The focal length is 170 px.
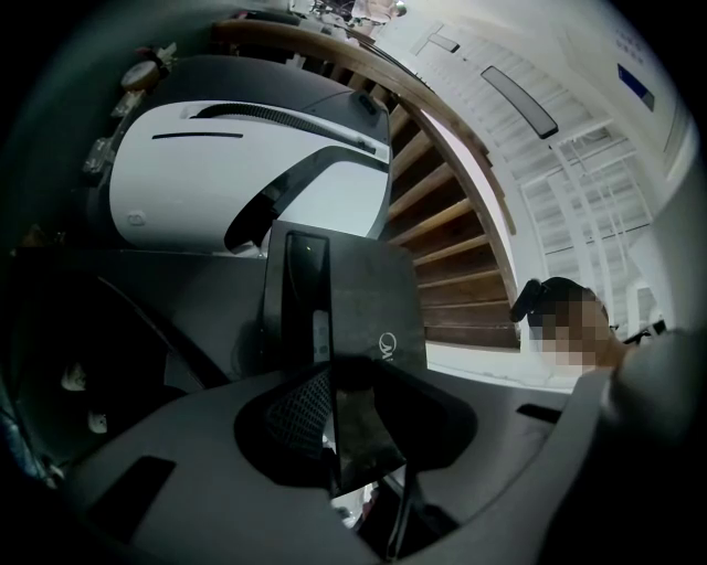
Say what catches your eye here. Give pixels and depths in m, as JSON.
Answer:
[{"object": "wooden staircase", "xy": [452, 253], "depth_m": 1.361}, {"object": "rounded white appliance", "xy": [221, 176], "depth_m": 0.271}]

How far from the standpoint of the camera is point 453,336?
1.736 meters

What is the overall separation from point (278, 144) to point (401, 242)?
1550 millimetres

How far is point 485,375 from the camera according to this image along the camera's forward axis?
3.937 ft

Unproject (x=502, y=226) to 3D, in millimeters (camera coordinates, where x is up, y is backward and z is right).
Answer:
(421, -1123, 1268)

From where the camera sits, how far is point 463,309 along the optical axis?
5.079 ft

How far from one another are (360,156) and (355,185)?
0.099 meters

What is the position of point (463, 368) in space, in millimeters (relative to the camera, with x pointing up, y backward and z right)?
(-962, -1424, 1136)

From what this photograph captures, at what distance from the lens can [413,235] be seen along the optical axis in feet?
5.099

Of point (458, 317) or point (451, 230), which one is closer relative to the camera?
point (451, 230)

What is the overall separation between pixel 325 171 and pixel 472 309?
1.766m

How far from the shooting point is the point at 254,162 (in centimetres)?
29.7

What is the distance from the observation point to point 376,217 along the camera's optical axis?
498mm

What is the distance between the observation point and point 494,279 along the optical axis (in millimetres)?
1167

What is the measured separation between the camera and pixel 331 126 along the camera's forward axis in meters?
0.381

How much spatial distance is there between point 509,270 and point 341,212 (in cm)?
137.3

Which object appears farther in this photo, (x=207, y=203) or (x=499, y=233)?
(x=499, y=233)

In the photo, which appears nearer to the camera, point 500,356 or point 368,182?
point 368,182
